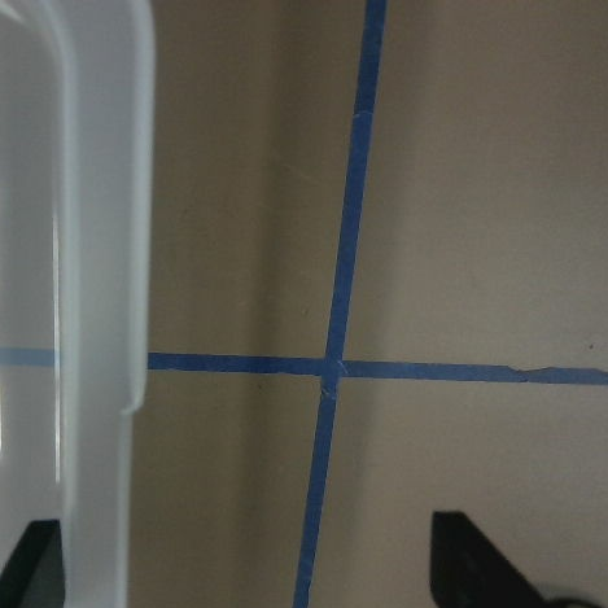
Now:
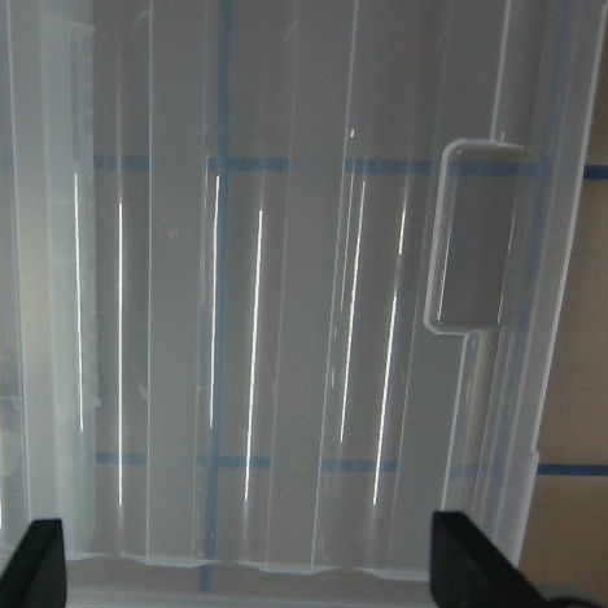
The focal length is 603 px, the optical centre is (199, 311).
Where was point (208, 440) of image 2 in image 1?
out of view
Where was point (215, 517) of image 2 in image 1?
out of view
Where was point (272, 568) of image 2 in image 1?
out of view
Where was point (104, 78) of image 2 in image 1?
out of view
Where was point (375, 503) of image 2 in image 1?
out of view
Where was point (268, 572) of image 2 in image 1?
out of view
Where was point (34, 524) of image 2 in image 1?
on the gripper
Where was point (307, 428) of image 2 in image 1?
out of view
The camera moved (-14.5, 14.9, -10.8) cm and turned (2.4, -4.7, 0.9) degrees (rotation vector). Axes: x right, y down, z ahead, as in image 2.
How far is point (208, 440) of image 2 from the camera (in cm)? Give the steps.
In image 1: out of view, so can't triangulate
Depth by eye ≈ 49.6 cm
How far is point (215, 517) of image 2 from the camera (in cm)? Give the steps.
In image 1: out of view, so can't triangulate
Depth by eye ≈ 51.3 cm
